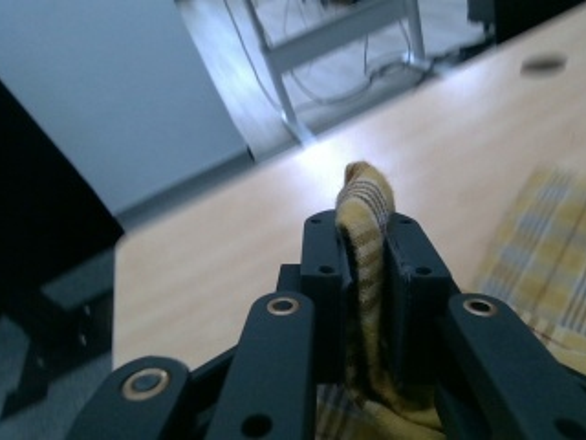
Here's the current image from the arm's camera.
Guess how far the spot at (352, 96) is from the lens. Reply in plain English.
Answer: In camera coordinates, the spot at (352, 96) has a depth of 1.96 metres.
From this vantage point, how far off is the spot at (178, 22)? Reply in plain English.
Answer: Seen from the camera, the spot at (178, 22) lies at a depth of 1.45 metres.
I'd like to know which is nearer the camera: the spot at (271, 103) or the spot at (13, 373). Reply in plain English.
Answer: Between the spot at (271, 103) and the spot at (13, 373), the lens is nearest to the spot at (13, 373).
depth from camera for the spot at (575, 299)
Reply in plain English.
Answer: The estimated depth of the spot at (575, 299) from the camera is 0.23 metres.
